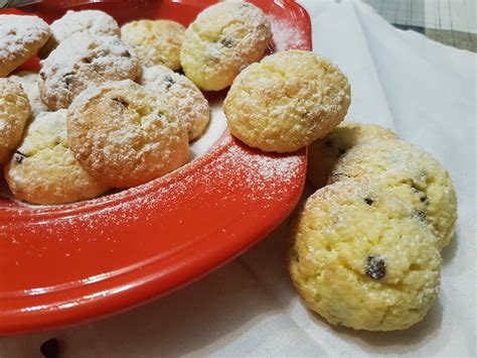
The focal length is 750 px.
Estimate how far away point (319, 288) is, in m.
0.251
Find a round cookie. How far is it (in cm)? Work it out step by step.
Position in the image: (362, 259)
Opposite edges: (304, 209), (427, 312)
Span in pixels = √((427 − 304)² + (312 − 209)²) = 160 px
True span ≈ 5.3 cm
Distance = focal length × true span / span in pixels = 750 × 5.3 / 160 = 24.8 cm
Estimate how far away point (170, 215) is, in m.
0.250
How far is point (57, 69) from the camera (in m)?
0.295
